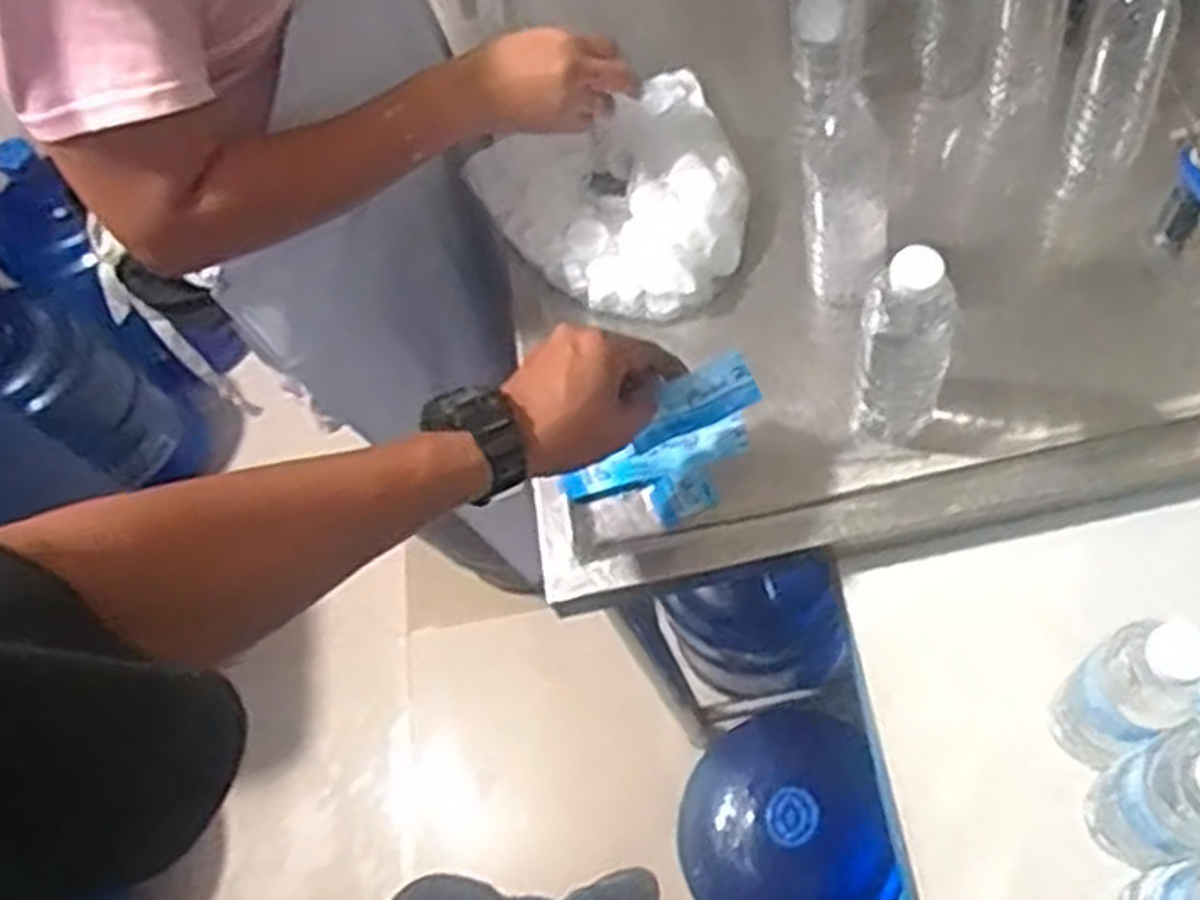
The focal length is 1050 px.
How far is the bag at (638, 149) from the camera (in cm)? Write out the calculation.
Endpoints: (508, 243), (734, 149)
Physical span ≈ 20.5 cm
Span in the image = √((734 - 508)² + (243 - 149)²) = 245 px
Distance from the camera = focal length × physical span / span in the image = 1050 × 20.5 / 245 = 87.9 cm
